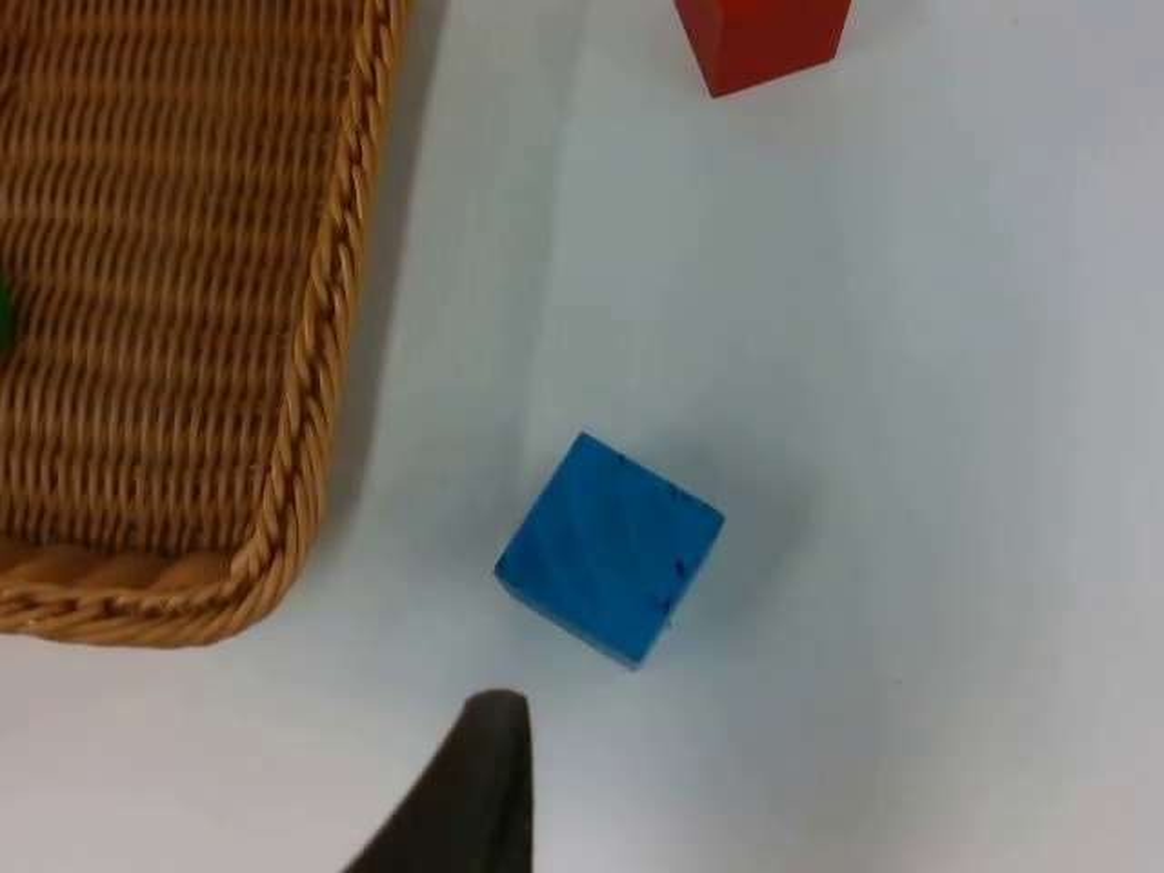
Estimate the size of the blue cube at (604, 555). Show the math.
True size ≈ 5.2 cm
Endpoints: (560, 627), (655, 474)
Apparent size = √((655 − 560)² + (627 − 474)²) = 180 px
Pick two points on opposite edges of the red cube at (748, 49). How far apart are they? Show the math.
True size ≈ 5.2 cm
Endpoints: (692, 49), (837, 49)
Apparent size = 837 − 692 = 145 px
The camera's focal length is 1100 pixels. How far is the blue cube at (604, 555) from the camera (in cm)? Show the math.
Distance = focal length × true size / apparent size = 1100 × 5.2 / 180 = 31.8 cm
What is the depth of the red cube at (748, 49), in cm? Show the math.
Distance = focal length × true size / apparent size = 1100 × 5.2 / 145 = 39.4 cm
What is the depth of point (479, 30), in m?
0.416
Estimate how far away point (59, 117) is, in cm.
40.1
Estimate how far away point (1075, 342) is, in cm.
37.5
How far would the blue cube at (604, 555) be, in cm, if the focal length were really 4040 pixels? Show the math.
Distance = focal length × true size / apparent size = 4040 × 5.2 / 180 = 116.7 cm
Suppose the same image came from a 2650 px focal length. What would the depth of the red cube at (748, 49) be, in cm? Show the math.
Distance = focal length × true size / apparent size = 2650 × 5.2 / 145 = 95.0 cm
